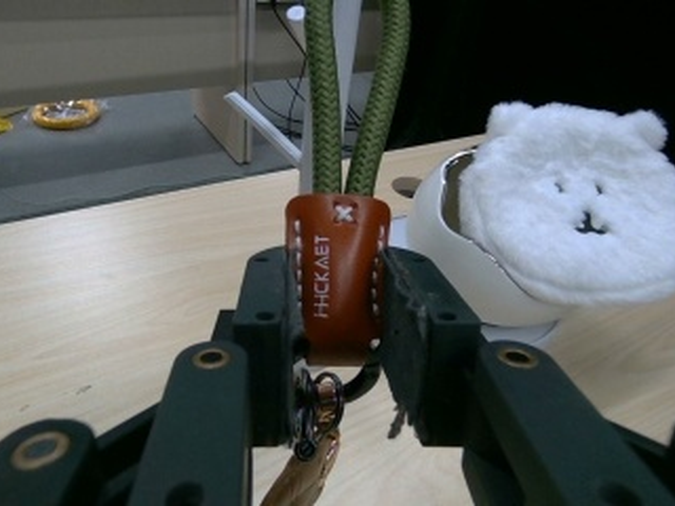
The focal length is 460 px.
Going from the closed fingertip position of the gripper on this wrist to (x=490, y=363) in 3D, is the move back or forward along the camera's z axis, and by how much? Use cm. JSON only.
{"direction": "back", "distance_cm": 4.3}

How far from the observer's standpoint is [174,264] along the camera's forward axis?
36.5cm

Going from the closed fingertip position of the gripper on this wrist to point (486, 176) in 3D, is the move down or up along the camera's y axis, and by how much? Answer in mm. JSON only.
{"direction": "up", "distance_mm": 54}

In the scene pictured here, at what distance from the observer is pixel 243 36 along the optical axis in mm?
1478

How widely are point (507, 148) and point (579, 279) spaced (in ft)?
0.286

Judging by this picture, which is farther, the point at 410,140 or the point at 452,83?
the point at 410,140

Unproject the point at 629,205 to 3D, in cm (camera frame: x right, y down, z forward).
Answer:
(18.0, -2.9, 29.8)

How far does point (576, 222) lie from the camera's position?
289 millimetres

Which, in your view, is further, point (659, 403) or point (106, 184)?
point (106, 184)

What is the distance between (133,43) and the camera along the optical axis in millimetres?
1330

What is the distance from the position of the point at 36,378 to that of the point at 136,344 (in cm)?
6.1

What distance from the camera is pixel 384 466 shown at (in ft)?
0.853

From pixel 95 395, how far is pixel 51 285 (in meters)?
0.112

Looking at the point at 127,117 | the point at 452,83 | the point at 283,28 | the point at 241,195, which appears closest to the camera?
the point at 241,195

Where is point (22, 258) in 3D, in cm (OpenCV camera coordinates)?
(-25.3, 0.4, 34.6)

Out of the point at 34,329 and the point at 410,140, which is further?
the point at 410,140

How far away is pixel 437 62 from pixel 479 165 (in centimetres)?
122.3

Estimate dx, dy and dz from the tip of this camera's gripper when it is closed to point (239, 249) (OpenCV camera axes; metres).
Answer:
(-0.085, -0.010, 0.278)

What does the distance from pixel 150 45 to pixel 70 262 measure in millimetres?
1247

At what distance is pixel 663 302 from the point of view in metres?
0.412

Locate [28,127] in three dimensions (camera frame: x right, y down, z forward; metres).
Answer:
(-1.287, -0.524, 1.797)

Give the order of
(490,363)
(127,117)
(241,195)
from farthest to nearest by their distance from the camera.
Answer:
(127,117) → (241,195) → (490,363)

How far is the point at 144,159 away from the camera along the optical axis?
5.652 feet

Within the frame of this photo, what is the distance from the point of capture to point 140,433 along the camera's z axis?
0.066 meters

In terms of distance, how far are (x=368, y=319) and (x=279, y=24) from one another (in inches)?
64.67

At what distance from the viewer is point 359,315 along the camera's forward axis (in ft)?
0.331

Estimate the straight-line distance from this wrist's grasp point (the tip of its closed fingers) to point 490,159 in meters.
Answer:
0.205
